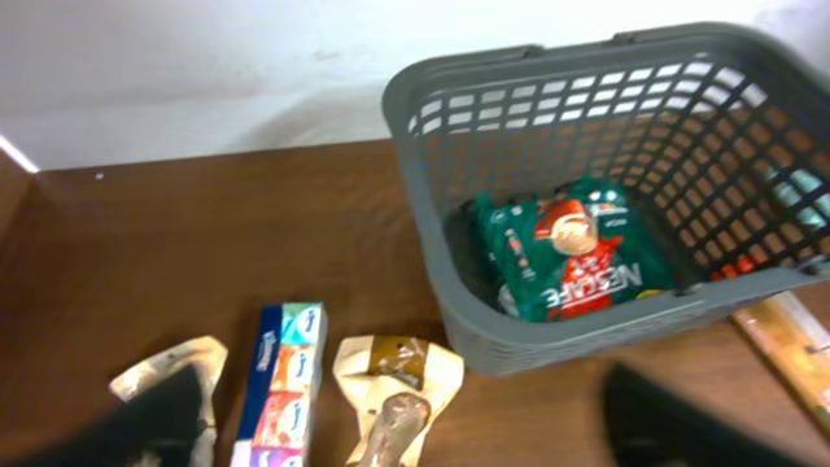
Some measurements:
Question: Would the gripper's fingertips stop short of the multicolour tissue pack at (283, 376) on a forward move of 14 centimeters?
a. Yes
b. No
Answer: a

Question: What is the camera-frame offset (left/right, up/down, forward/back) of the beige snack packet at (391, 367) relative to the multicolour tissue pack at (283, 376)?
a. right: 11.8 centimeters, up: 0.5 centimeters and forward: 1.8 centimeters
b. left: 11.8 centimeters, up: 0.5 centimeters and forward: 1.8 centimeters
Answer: a

